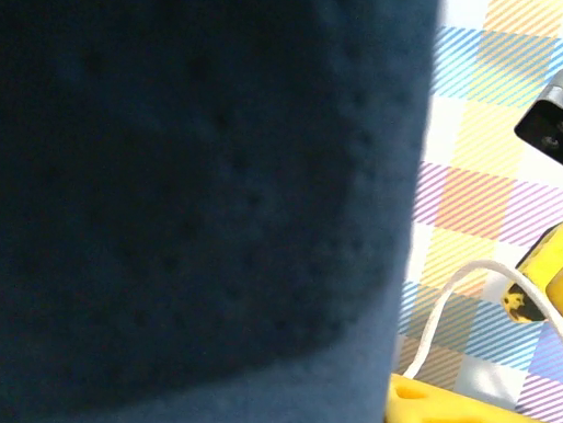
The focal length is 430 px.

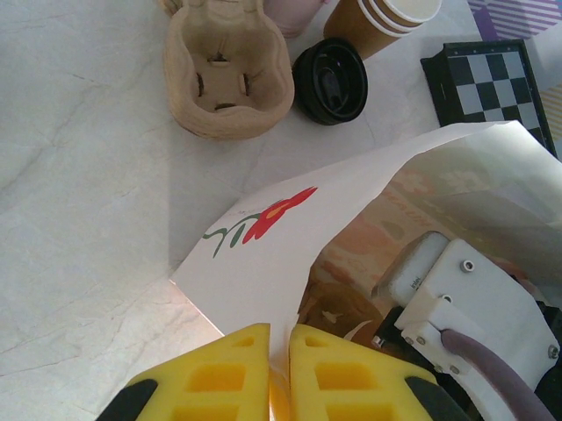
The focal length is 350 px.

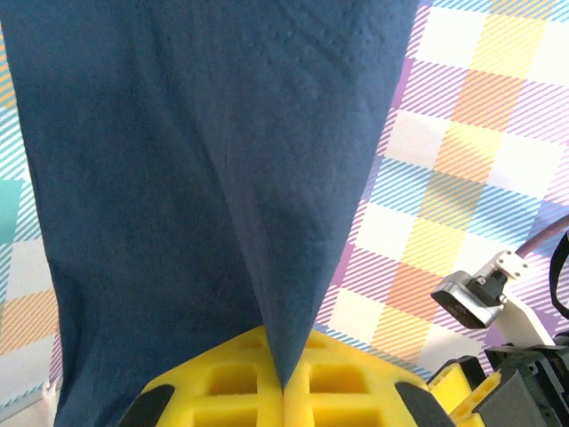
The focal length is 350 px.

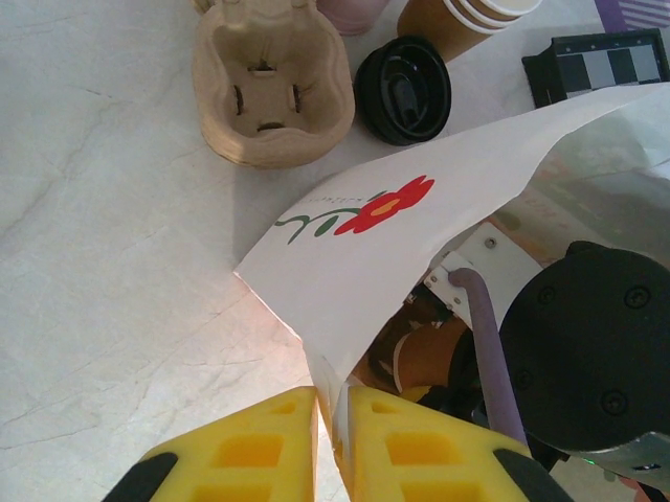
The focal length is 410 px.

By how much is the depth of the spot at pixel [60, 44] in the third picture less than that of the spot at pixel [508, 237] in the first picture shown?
46 centimeters
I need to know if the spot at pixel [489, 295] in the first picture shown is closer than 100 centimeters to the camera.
yes
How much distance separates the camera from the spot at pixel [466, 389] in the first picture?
62 centimeters
